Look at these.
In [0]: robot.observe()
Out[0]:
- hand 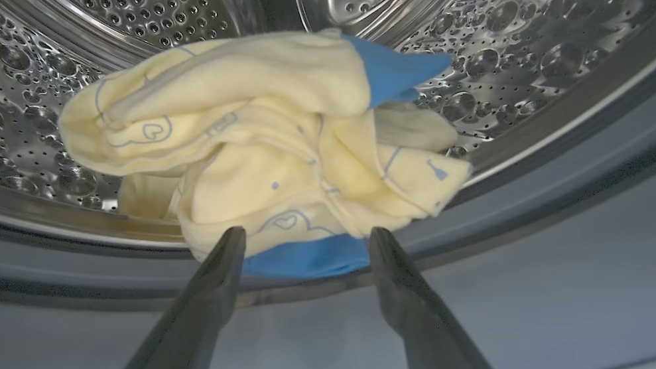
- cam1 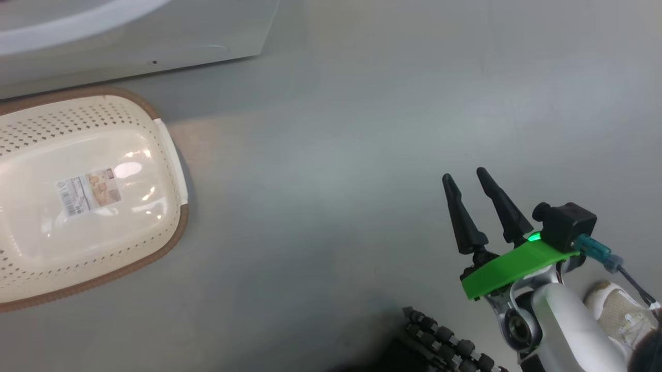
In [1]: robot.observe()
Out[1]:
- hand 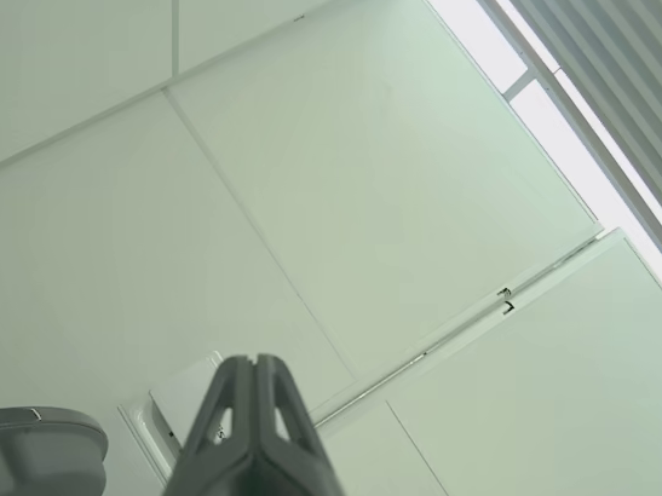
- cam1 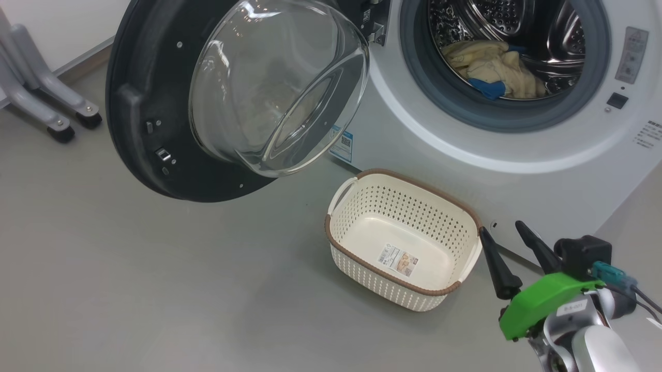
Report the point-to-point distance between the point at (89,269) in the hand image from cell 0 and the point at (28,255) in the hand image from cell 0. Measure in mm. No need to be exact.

approx. 21 mm

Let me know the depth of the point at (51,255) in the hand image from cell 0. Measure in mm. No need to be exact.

approx. 112 mm

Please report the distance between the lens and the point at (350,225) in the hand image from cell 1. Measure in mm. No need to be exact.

approx. 1374 mm

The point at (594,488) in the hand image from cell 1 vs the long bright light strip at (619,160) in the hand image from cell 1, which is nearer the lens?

the point at (594,488) in the hand image from cell 1

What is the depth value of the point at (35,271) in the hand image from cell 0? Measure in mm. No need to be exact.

approx. 107 mm

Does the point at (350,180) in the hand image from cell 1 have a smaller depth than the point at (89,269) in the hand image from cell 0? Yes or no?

no

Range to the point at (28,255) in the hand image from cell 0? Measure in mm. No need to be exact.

approx. 107 mm

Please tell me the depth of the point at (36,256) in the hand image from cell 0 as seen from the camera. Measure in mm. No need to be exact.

approx. 109 mm

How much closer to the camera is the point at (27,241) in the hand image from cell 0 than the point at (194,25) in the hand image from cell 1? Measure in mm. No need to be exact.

1131 mm

